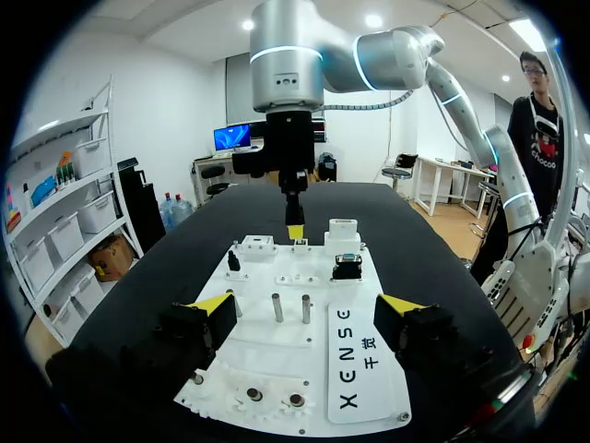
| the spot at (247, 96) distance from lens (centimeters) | 266.5 |
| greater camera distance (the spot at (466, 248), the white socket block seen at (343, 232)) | spot at (466, 248) |
